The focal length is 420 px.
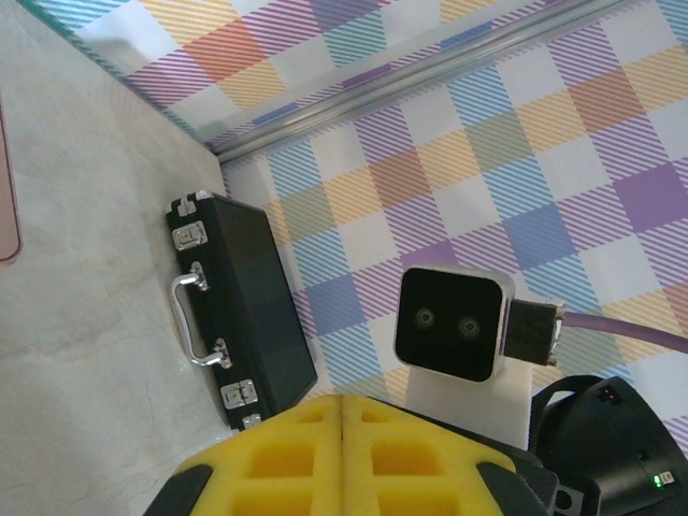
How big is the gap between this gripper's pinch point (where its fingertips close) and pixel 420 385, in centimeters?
9.6

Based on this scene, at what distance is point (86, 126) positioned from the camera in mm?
436

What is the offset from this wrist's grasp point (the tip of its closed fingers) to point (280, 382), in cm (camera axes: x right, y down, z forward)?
(-7.3, 11.7, 43.1)

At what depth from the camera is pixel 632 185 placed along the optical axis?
0.652m

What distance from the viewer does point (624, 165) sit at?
0.659 metres

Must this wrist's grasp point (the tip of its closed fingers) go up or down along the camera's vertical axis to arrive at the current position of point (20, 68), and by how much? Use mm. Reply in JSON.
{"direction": "up", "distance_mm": 206}

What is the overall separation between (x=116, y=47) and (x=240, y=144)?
29.0 cm

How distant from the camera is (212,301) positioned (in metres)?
0.497

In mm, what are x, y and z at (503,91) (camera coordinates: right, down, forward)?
(284, -287, 719)

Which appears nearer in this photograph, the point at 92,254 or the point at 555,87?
the point at 92,254

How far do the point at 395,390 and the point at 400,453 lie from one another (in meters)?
0.649

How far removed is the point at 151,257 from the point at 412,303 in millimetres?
378

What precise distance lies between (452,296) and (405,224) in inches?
22.37

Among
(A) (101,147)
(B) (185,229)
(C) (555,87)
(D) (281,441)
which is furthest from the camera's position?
(C) (555,87)

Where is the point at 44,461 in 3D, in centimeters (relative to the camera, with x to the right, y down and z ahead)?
(-19.5, 13.5, 27.8)

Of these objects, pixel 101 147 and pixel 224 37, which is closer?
pixel 101 147

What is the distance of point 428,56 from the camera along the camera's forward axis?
72.3 centimetres

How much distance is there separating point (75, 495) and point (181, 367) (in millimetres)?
171

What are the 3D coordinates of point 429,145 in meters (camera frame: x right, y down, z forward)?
(0.160, -0.199, 0.737)

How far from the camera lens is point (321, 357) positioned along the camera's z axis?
72.3 centimetres

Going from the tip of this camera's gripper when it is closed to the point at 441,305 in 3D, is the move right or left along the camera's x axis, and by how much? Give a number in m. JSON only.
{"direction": "right", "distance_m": 0.041}

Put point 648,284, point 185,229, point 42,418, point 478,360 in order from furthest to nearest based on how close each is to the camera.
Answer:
point 648,284 > point 185,229 > point 42,418 > point 478,360

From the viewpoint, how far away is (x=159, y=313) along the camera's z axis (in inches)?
17.72

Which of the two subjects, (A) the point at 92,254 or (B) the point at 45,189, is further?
(A) the point at 92,254

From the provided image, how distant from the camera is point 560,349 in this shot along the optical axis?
0.645 meters

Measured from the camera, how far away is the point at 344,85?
73.8 cm

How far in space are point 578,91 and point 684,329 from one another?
15.88 inches
